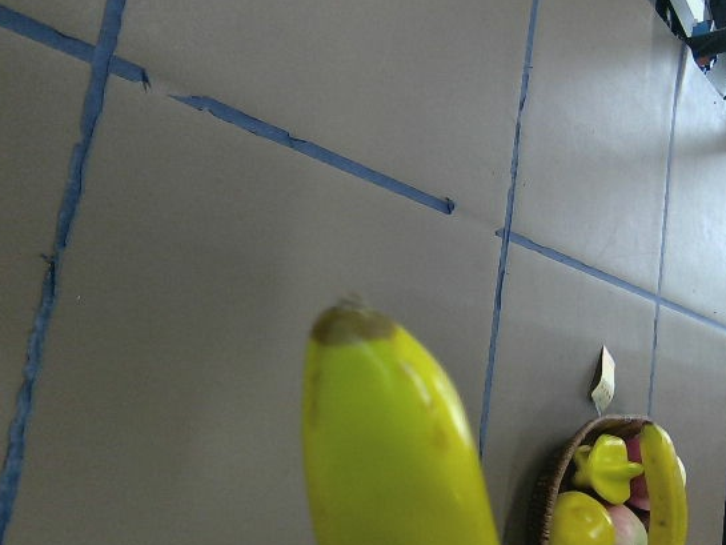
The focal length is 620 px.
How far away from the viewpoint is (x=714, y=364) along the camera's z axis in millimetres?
1059

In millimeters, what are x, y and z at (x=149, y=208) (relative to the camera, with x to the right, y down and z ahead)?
(-120, -36, 354)

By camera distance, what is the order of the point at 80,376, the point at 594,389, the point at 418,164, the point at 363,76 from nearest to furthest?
the point at 80,376, the point at 363,76, the point at 418,164, the point at 594,389

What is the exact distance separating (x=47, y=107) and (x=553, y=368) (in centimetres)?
54.3

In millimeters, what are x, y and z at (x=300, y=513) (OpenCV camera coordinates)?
(-43, 167, 432)

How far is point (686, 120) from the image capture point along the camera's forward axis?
953 mm

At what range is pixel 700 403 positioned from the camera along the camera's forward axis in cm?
100.4

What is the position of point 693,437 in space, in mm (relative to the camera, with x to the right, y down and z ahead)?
(534, 267, 984)

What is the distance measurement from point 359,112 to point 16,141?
0.236 m

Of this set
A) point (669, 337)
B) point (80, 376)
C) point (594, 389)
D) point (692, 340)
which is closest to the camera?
point (80, 376)

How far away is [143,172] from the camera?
1.152ft

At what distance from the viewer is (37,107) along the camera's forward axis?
313 millimetres

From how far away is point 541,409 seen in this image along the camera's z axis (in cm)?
65.2

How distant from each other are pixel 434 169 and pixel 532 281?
18.6cm

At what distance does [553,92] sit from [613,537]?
462 mm

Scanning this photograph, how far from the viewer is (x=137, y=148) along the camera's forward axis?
349 mm

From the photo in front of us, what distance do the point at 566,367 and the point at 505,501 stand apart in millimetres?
172

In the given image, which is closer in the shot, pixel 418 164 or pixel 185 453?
pixel 185 453

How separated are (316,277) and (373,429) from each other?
1.006 feet

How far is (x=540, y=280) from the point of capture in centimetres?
64.9

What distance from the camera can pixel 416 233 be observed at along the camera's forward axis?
1.678 feet

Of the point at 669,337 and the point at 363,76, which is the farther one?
the point at 669,337

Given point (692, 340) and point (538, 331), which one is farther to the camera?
point (692, 340)
